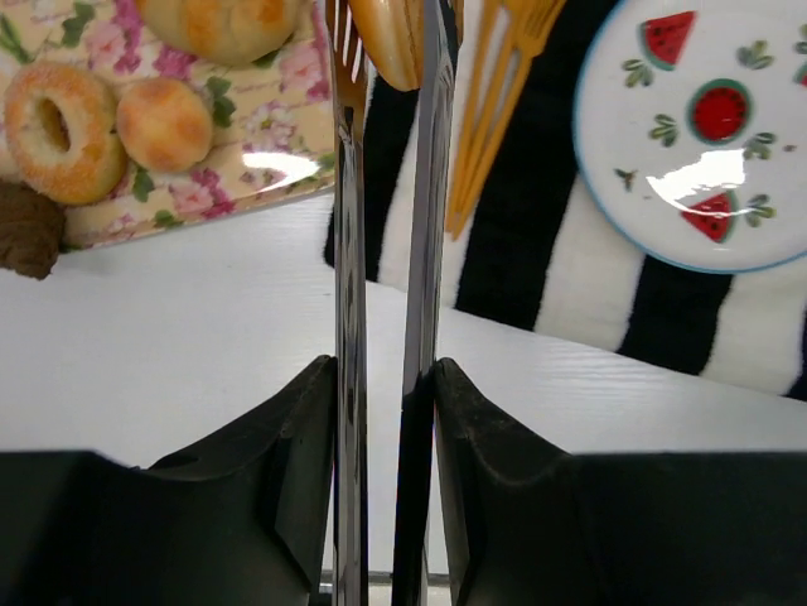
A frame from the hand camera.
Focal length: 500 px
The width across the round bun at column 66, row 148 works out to eight centimetres.
